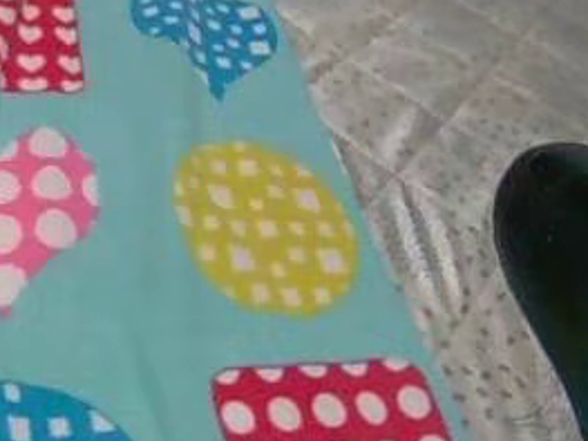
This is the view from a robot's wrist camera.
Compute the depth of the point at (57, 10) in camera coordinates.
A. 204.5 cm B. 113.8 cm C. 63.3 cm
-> C
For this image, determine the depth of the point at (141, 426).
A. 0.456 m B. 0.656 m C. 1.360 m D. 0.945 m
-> A
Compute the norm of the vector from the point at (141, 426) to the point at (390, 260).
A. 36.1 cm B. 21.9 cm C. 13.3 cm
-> B
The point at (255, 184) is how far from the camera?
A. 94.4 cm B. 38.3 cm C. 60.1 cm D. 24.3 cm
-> C
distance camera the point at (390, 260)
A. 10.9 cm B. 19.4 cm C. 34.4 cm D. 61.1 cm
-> D
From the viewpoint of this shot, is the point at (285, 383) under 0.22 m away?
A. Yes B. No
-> B
